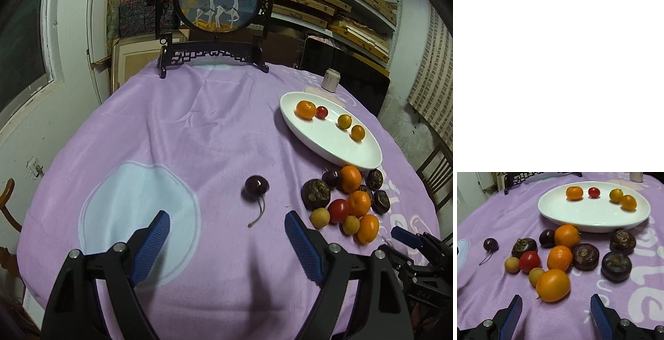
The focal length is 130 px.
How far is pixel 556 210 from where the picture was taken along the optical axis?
11.77 inches

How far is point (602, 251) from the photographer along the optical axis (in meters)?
0.198

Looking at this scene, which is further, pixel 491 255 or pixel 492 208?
pixel 492 208

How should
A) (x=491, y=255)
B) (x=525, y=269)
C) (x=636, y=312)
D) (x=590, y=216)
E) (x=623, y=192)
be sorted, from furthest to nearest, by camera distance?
1. (x=623, y=192)
2. (x=590, y=216)
3. (x=491, y=255)
4. (x=525, y=269)
5. (x=636, y=312)

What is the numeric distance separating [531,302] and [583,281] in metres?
0.071

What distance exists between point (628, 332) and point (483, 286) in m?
0.203

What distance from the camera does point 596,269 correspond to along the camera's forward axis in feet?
0.584

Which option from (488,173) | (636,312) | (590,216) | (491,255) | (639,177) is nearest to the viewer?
(636,312)

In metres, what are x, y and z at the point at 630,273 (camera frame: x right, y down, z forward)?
(0.095, 0.023, 0.161)

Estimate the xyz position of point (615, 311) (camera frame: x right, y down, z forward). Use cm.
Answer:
(4.1, 4.1, 8.7)

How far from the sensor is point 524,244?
0.200 m

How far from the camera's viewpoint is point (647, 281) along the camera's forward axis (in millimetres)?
146

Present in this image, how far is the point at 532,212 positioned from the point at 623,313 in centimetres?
30.7

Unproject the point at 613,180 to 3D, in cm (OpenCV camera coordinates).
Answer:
(22.1, -31.8, 45.7)

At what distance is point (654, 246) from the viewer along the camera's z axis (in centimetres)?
18.3

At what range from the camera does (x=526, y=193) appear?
1.537 ft

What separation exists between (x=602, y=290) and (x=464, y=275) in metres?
0.245

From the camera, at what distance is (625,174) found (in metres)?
0.549

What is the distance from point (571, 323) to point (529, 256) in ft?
0.335

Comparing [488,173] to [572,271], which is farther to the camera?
[488,173]

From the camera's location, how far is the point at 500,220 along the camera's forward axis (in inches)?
12.89

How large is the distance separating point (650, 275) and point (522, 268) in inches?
7.10

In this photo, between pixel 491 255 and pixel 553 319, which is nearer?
pixel 553 319
